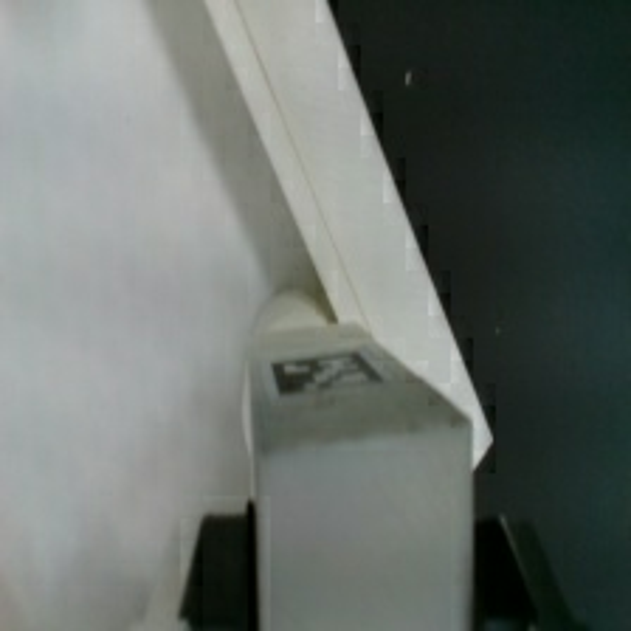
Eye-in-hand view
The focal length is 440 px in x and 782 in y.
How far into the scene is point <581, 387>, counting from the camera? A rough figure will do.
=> around 18 cm
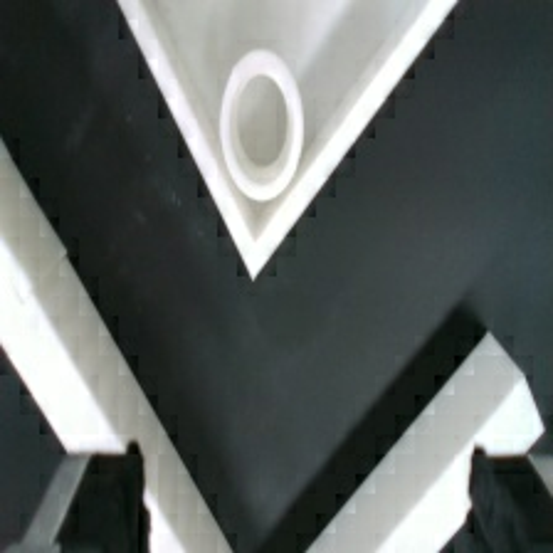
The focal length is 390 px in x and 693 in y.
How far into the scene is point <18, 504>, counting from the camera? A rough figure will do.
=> around 21 cm
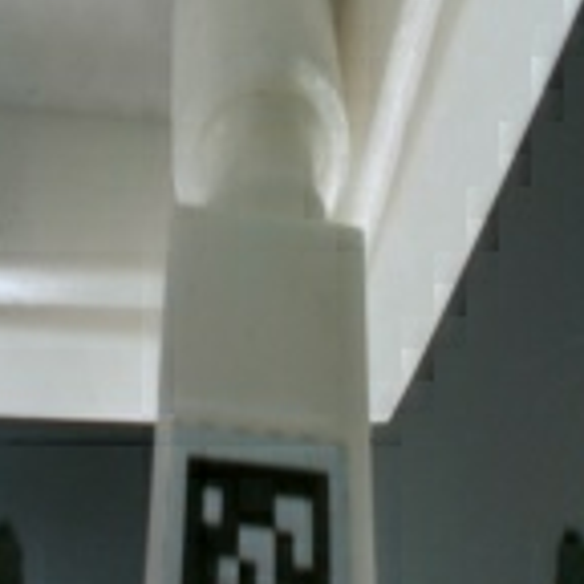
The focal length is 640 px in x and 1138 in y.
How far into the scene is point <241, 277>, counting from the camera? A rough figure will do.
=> around 9 cm
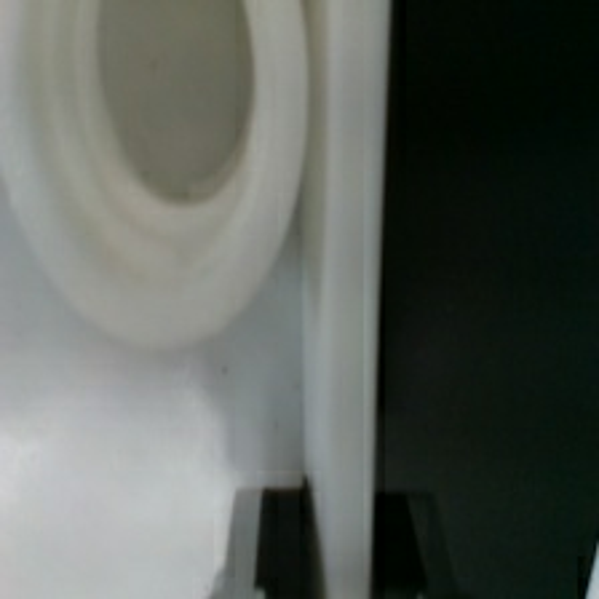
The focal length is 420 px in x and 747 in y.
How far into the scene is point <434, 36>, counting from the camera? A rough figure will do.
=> around 9 cm
